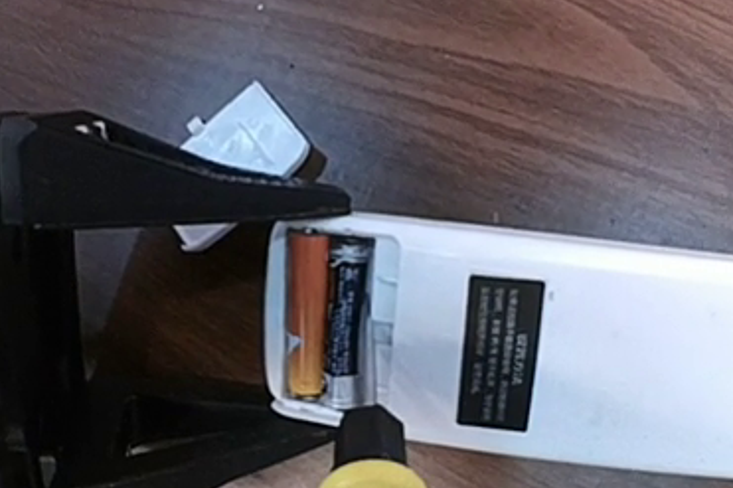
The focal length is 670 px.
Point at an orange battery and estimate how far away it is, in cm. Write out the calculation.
Location: (309, 249)
Opposite edges: (306, 396), (310, 232)
Size in the image = √((310 - 306)² + (396 - 232)²) = 164 px
Physical size ≈ 4.1 cm
Depth = focal length · physical size / size in the image = 670 · 4.1 / 164 = 16.7 cm
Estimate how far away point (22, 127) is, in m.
0.11
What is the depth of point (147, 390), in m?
0.18
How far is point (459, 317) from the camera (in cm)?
14.9
